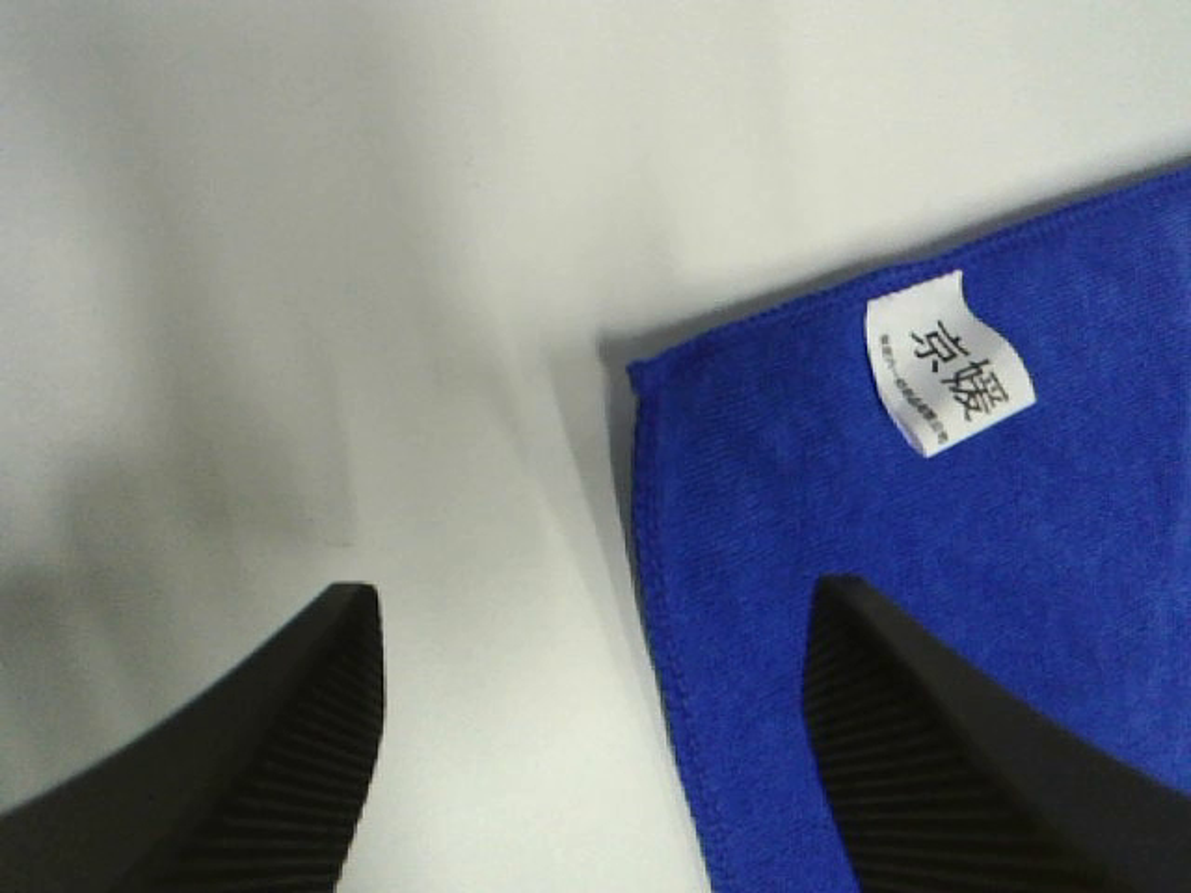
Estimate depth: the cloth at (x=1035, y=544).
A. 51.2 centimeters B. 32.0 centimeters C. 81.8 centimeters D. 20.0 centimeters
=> D.
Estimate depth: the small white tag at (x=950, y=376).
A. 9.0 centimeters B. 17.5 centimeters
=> B.
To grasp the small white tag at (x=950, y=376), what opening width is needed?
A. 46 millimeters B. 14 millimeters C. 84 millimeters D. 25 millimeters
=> D.
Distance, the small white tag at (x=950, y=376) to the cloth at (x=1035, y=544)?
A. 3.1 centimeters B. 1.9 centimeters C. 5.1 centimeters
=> C.
